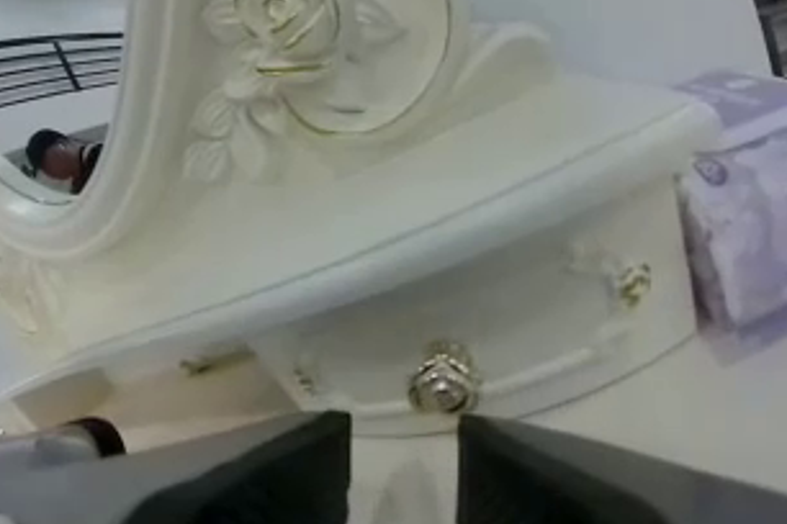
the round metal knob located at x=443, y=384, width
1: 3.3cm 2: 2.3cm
2
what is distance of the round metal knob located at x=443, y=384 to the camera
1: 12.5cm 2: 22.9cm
1
